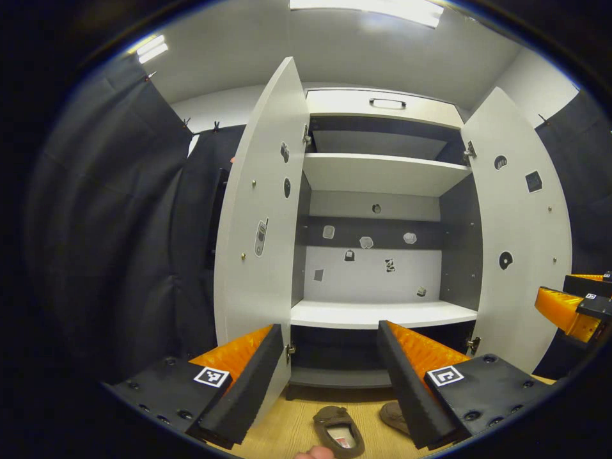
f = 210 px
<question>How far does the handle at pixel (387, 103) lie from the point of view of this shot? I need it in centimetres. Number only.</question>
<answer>53.2</answer>
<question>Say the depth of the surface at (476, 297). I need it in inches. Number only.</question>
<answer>15.0</answer>
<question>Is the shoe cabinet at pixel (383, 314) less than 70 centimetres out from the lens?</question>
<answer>Yes.</answer>
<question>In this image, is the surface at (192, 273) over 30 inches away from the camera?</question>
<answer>Yes.</answer>
